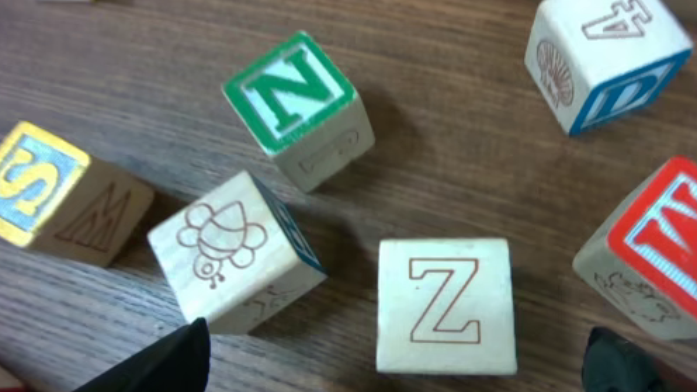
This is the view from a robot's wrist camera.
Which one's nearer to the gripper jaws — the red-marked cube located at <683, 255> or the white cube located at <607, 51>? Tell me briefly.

My pick is the red-marked cube.

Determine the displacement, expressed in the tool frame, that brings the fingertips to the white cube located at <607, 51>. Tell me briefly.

It's 5.8 cm right, 5.2 cm up and 5.6 cm forward.

